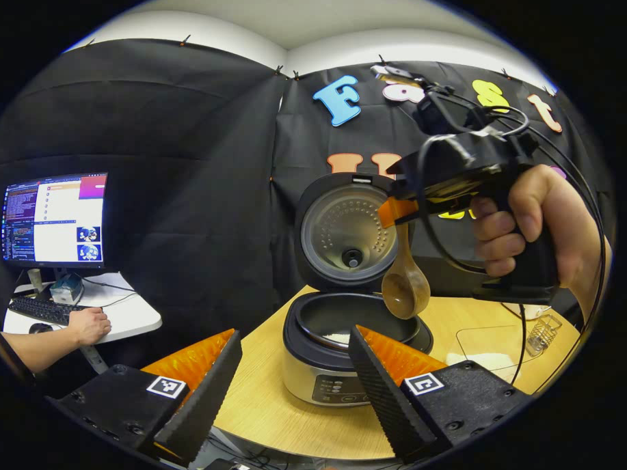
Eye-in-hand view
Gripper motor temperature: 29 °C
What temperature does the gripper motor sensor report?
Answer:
The gripper motor temperature is 29 °C.
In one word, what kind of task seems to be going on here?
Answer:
Cooking
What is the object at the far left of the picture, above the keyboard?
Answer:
A computer monitor
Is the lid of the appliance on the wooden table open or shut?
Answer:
The lid is open.
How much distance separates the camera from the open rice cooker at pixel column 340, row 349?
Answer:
8.7 in
